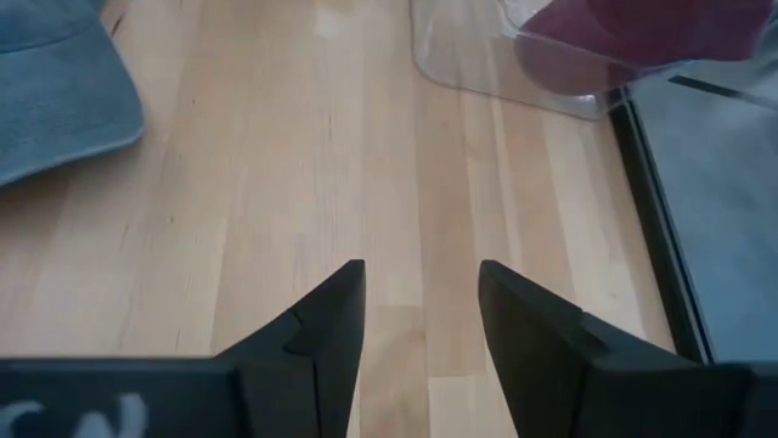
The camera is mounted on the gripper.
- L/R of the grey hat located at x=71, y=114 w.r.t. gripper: Left
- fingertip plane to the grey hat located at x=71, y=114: 132 mm
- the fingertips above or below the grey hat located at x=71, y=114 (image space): Below
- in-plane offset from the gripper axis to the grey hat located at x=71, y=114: Left: 191 mm, up: 33 mm
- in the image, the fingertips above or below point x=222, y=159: Below
